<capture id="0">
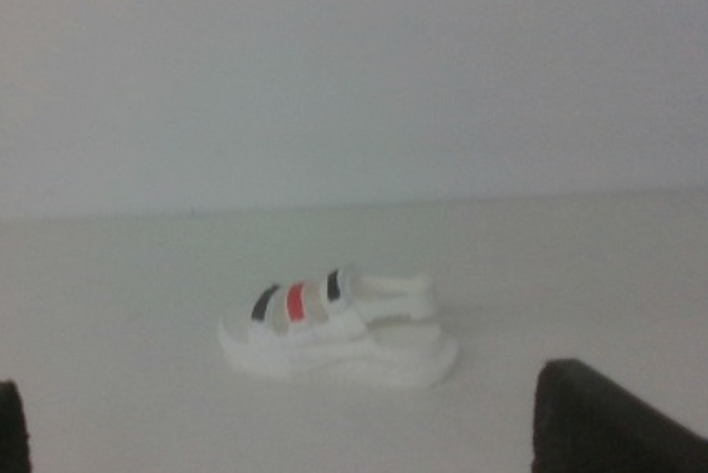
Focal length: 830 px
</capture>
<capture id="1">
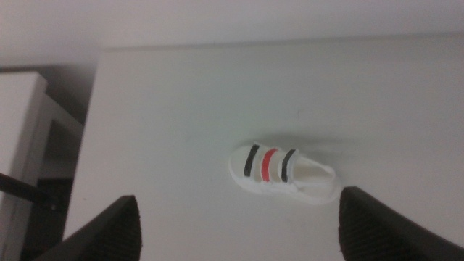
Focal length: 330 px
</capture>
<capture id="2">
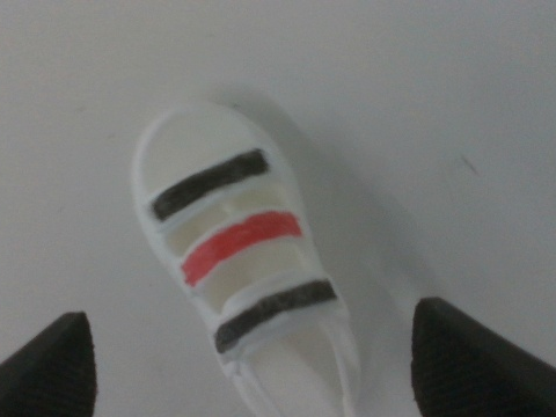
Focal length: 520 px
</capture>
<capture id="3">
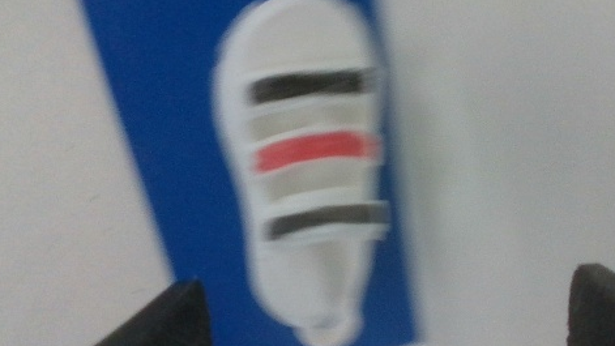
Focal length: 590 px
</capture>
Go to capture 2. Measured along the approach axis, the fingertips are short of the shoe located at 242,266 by five centimetres.
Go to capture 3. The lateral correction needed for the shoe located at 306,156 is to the left.
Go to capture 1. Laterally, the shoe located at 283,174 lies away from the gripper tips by five centimetres to the right.
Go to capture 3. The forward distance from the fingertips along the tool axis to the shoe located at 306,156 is eight centimetres.
